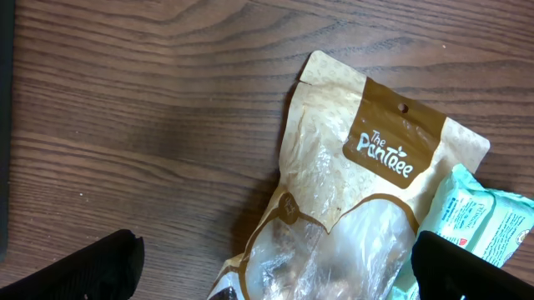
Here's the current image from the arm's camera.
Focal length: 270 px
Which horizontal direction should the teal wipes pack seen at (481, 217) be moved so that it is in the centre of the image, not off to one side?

left

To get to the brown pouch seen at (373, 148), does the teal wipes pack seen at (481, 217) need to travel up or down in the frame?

up

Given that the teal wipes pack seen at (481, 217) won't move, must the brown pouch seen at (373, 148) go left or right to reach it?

right

